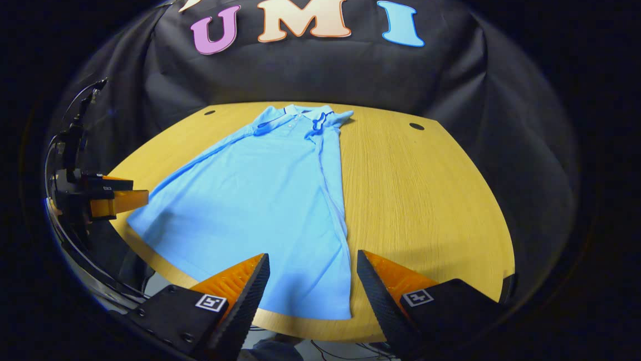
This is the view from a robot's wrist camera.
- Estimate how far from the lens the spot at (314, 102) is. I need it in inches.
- That's 26.3in.
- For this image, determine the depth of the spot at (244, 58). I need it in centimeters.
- About 52.0cm from the camera.
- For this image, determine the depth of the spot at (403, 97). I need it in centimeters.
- 59.6cm, roughly.
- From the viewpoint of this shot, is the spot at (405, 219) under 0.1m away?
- No.
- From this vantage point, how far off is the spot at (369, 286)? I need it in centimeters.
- It's roughly 10.5cm from the lens.
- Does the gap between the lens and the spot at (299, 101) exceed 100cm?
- No.
